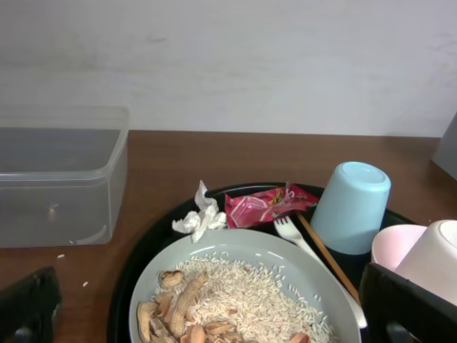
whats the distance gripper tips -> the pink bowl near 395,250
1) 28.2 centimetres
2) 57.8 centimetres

1

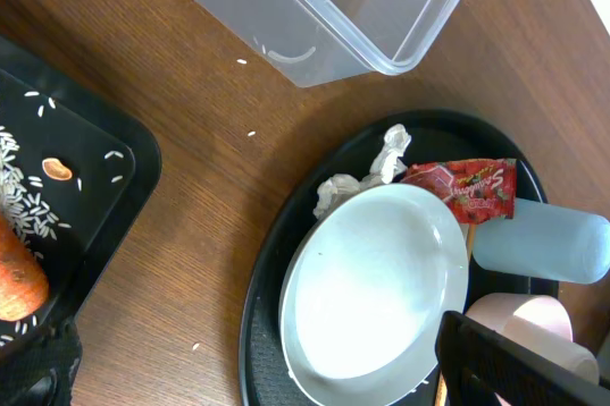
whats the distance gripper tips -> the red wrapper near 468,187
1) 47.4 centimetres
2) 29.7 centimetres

2

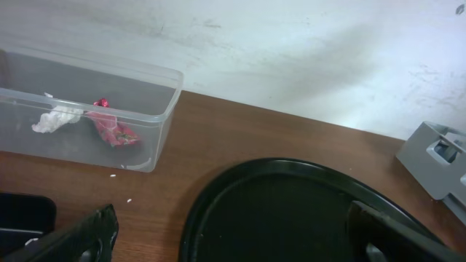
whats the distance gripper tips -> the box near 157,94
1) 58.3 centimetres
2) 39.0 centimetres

2

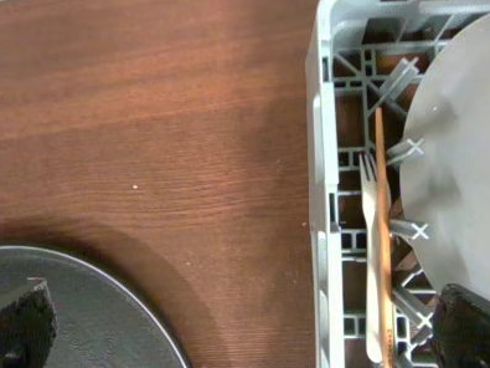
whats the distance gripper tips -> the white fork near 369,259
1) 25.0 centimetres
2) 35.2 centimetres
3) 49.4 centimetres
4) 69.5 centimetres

1

